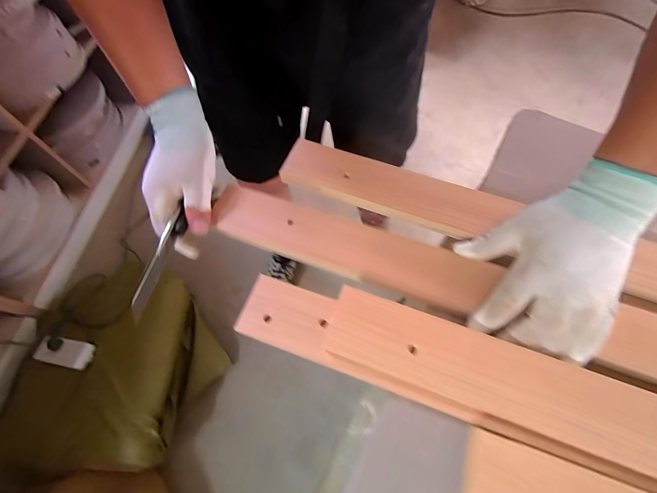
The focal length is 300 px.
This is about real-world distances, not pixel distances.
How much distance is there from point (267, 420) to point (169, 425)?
269 millimetres

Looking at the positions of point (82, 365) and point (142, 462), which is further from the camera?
point (82, 365)

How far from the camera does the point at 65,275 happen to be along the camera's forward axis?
1059mm

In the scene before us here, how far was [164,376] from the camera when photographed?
84.0 cm

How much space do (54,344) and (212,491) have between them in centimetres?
61.0

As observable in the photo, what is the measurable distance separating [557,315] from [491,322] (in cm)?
4.9

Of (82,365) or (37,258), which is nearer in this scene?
(82,365)

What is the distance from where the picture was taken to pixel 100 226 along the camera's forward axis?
47.40 inches

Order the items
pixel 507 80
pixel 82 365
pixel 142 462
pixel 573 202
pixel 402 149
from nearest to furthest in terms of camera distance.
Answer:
1. pixel 573 202
2. pixel 402 149
3. pixel 142 462
4. pixel 82 365
5. pixel 507 80

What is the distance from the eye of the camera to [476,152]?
4.845 ft

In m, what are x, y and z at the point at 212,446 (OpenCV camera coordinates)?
(-0.330, 0.572, 0.864)

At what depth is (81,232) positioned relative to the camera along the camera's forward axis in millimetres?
1126

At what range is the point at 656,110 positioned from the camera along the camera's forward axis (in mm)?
234

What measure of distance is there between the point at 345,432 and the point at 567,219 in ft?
2.093

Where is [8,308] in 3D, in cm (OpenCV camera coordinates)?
(-95.4, 18.5, 90.4)

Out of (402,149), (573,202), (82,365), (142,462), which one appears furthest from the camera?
(82,365)

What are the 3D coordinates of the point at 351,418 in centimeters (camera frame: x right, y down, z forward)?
(5.3, 39.8, 70.2)

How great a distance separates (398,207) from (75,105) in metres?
1.350

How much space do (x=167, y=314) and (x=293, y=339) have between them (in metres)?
0.796

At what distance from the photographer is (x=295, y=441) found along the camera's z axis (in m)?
0.892

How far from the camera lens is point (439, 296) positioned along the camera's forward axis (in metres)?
0.321

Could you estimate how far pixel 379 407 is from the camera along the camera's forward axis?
66.6cm
